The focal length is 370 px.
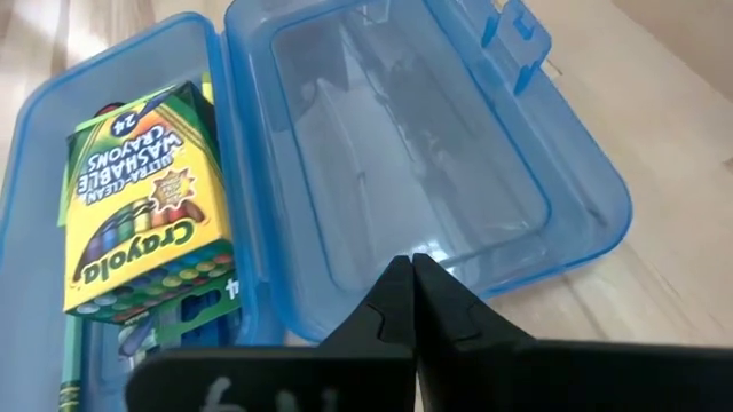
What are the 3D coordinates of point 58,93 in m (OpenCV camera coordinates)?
(-0.204, -0.075, 0.242)

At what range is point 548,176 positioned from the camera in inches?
6.55

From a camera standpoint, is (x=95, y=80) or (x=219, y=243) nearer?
(x=219, y=243)

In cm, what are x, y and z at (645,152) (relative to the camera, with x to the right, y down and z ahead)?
(11.9, -2.4, 16.0)

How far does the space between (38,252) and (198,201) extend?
0.530 ft

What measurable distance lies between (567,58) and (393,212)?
4.71 inches

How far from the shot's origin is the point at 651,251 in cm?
14.4

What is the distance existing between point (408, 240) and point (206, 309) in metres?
0.095

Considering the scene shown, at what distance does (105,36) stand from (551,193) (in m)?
0.406

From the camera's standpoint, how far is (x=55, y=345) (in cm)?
20.3

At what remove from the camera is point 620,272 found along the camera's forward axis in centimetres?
14.4

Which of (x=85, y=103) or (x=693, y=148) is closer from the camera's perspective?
(x=693, y=148)

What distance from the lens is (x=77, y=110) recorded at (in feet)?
0.828

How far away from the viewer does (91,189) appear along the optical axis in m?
0.170

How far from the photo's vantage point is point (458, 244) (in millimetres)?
166

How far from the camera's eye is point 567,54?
191 mm

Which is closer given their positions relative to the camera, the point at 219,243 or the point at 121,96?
the point at 219,243
